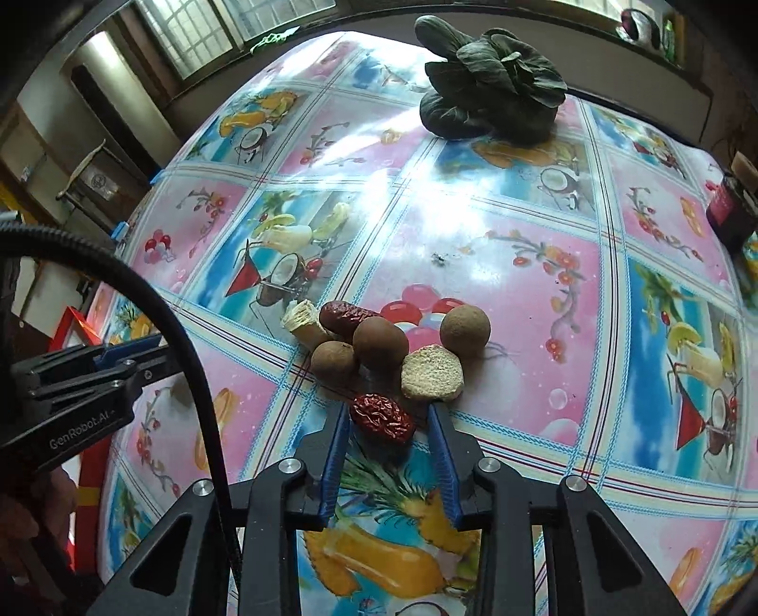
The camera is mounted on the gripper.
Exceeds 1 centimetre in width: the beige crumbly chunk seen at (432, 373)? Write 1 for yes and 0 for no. 1
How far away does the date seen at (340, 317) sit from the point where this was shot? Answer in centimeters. 13.8 centimetres
